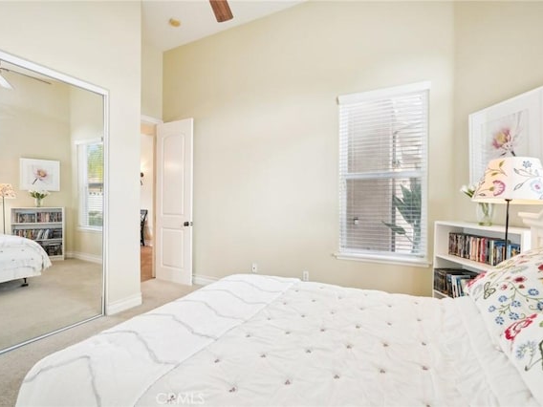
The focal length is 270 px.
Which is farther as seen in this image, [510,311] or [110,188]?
[110,188]

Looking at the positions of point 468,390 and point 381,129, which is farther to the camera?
point 381,129

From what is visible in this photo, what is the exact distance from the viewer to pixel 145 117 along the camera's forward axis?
389 centimetres

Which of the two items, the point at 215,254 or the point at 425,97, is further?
the point at 215,254

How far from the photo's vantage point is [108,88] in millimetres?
2763

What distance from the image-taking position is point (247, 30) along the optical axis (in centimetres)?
352

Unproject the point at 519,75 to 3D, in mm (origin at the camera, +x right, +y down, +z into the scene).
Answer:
(1835, -945, 2034)

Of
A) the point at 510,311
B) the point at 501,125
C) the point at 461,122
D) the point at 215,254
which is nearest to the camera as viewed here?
the point at 510,311

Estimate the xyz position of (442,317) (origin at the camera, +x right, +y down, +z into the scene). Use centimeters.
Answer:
(82, 55, 132)

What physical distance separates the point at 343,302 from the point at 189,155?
2.97m

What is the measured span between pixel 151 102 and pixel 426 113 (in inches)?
140

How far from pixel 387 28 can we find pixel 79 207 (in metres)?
3.53

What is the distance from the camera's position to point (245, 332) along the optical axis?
1.19 m

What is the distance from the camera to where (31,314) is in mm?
2342

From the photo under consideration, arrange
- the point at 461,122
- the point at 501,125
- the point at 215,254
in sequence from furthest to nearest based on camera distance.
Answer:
the point at 215,254 → the point at 461,122 → the point at 501,125

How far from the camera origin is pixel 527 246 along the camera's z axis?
5.59 ft

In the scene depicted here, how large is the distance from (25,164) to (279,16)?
3067 mm

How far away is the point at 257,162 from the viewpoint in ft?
11.3

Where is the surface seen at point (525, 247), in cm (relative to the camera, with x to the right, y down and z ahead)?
(157, 27, 170)

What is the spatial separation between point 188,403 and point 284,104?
3.07 m

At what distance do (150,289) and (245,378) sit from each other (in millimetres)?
3216

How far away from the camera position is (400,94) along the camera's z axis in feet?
8.93

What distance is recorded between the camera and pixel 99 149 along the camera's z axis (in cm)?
274
